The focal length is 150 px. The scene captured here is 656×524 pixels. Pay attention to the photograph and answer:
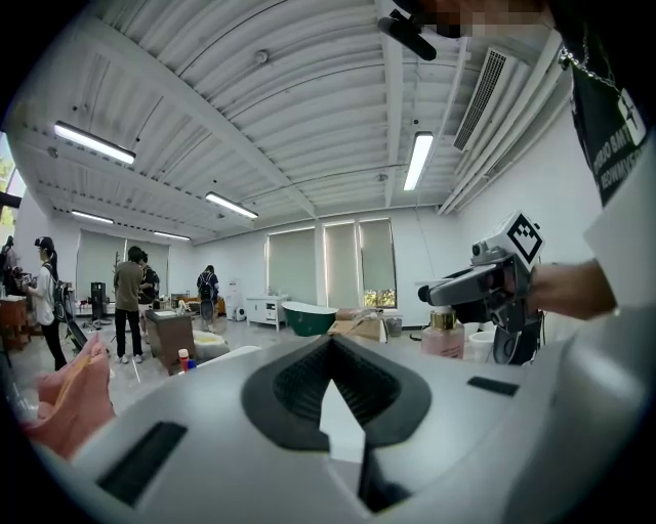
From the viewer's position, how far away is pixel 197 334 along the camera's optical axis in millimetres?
2156

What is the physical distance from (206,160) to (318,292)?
344.0cm

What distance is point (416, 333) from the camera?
2765 mm

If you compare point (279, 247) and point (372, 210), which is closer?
point (372, 210)

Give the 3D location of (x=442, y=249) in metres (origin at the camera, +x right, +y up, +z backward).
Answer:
(2.550, 0.278, -2.989)

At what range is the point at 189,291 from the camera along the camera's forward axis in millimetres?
4508

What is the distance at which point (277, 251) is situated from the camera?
4.289 meters

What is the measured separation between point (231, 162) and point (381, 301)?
398.4 centimetres

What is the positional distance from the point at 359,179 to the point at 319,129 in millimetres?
1258

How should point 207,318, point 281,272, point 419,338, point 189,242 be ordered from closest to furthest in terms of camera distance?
point 419,338, point 207,318, point 281,272, point 189,242

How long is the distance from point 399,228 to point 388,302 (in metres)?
1.750

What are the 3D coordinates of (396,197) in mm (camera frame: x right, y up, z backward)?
(1496, 1426, -3091)

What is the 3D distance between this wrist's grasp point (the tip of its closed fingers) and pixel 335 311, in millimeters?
3056

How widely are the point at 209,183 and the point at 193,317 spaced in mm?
4190

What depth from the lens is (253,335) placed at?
309.5 centimetres

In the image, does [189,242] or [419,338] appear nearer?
[419,338]

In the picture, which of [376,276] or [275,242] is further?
[275,242]

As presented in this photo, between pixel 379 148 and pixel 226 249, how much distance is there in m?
5.287

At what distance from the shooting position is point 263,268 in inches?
168.20

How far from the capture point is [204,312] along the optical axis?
2.803 m

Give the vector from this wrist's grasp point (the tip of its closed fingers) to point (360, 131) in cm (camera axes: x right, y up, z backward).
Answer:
(38.0, 162.8, -140.6)

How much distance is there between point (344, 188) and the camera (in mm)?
2845

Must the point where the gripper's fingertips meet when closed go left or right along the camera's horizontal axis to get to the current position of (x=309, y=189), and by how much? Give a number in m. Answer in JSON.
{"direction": "left", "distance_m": 0.380}

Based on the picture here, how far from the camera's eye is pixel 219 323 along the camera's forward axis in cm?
366.4

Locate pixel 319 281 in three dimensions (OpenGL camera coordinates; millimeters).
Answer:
(-218, -507, -3791)

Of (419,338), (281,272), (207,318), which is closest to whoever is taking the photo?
(419,338)

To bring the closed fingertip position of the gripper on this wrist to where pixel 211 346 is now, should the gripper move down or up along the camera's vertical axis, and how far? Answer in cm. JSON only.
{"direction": "down", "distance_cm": 126.1}
